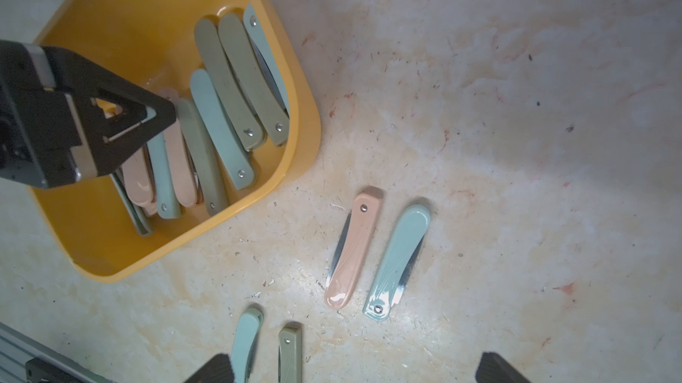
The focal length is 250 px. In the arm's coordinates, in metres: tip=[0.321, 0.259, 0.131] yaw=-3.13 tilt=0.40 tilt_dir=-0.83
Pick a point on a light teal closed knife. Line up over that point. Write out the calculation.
Light teal closed knife: at (398, 260)
Where the gripper would land: (396, 258)
Offset right in the picture ≈ 0.001 m
Offset up in the picture ≈ -0.001 m
Picture right, in the arm's axes = (cos(yaw), sin(yaw)) = (cos(-3.13), sin(-3.13)) = (-1.000, -0.012)
Picture up, in the arm's axes = (-sin(yaw), cos(yaw)) = (0.012, -1.000)
Move = offset right · picture right + offset up · picture up = 0.001 · (-1.000, -0.012) + (-0.001) · (0.012, -1.000) = (-0.001, 0.001) m
New position = tip + move = (0.321, 0.259) + (-0.001, 0.001) = (0.320, 0.260) m
Length of the move = √((-0.001)² + 0.001²) = 0.001 m
Lined up before moving (within 0.02 m)? 0.001 < 0.02, so yes
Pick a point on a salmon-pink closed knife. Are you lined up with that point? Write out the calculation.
Salmon-pink closed knife: at (353, 248)
Where the gripper would land: (396, 258)
Offset right in the picture ≈ -0.036 m
Offset up in the picture ≈ 0.004 m
Picture right, in the arm's axes = (cos(yaw), sin(yaw)) = (cos(-3.13), sin(-3.13)) = (-1.000, -0.012)
Picture up, in the arm's axes = (-sin(yaw), cos(yaw)) = (0.012, -1.000)
Move = offset right · picture right + offset up · picture up = -0.036 · (-1.000, -0.012) + 0.004 · (0.012, -1.000) = (0.036, -0.004) m
New position = tip + move = (0.321, 0.259) + (0.036, -0.004) = (0.357, 0.255) m
Length of the move = √(0.036² + (-0.004)²) = 0.036 m
Lined up (within 0.02 m)? 0.036 ≥ 0.02, so no
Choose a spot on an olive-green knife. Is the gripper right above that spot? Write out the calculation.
Olive-green knife: at (289, 369)
Where the gripper would land: (396, 258)
Offset right in the picture ≈ -0.101 m
Offset up in the picture ≈ -0.116 m
Picture right, in the arm's axes = (cos(yaw), sin(yaw)) = (cos(-3.13), sin(-3.13)) = (-1.000, -0.012)
Picture up, in the arm's axes = (-sin(yaw), cos(yaw)) = (0.012, -1.000)
Move = offset right · picture right + offset up · picture up = -0.101 · (-1.000, -0.012) + (-0.116) · (0.012, -1.000) = (0.100, 0.117) m
New position = tip + move = (0.321, 0.259) + (0.100, 0.117) = (0.421, 0.376) m
Length of the move = √(0.100² + 0.117²) = 0.154 m
Lined up (within 0.02 m)? 0.154 ≥ 0.02, so no
